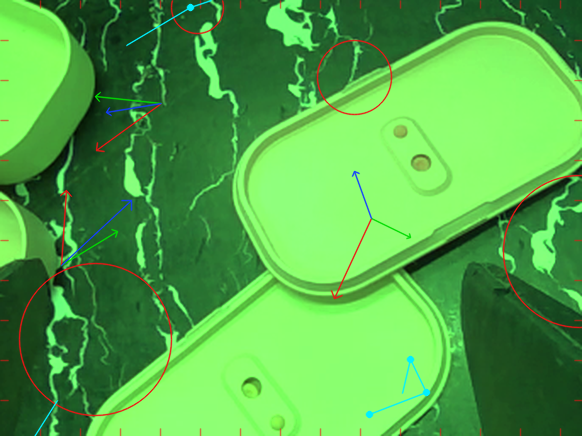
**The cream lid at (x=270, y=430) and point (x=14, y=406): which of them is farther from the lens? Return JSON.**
{"result": "cream lid at (x=270, y=430)"}

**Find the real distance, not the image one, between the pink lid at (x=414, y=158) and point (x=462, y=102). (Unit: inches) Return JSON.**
{"result_in": 1.6}

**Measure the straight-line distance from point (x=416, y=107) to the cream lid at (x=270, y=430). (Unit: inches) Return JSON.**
{"result_in": 7.1}

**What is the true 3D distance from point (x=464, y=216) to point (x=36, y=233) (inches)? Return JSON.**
{"result_in": 8.8}

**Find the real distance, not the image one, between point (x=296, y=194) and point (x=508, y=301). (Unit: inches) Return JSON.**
{"result_in": 10.7}

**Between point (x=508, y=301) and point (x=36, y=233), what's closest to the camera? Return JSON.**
{"result": "point (x=508, y=301)"}

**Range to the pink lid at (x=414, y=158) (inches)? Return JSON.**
{"result_in": 15.0}

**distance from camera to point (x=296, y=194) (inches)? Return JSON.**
{"result_in": 15.3}

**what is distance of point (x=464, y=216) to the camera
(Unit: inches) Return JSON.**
{"result_in": 14.2}

